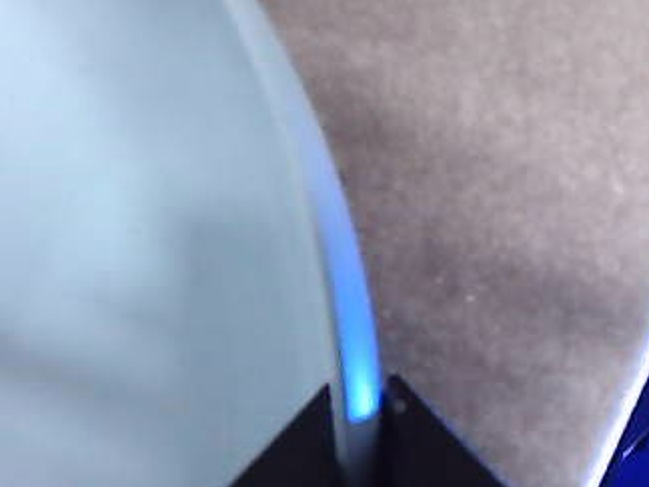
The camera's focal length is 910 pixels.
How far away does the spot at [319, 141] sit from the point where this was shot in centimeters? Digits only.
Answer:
14.8
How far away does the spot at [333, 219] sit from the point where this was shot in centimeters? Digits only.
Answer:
13.9
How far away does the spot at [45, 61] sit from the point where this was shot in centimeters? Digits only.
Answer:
18.1
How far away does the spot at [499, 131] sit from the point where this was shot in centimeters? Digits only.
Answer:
16.9
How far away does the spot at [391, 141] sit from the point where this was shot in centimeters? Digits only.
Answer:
17.4
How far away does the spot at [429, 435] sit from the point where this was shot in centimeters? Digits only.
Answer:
10.9
